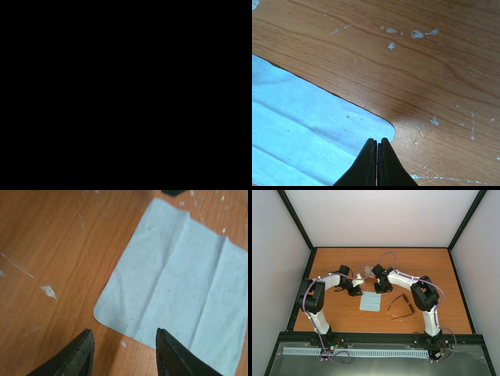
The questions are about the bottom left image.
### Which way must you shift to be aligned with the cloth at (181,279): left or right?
I'd say right.

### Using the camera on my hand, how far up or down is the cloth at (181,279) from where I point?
About 1.5 cm up.

